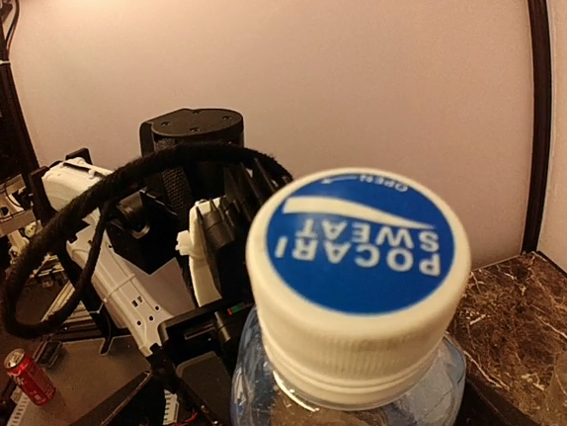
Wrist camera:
From the fingertips, the distance to the bottle at pixel (330, 317) comes to sixty-six millimetres.
